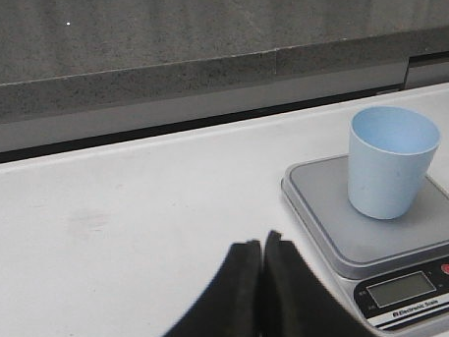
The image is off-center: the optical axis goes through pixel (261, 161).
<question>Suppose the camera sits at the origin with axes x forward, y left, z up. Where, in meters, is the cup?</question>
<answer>(0.441, -0.122, 0.020)</answer>
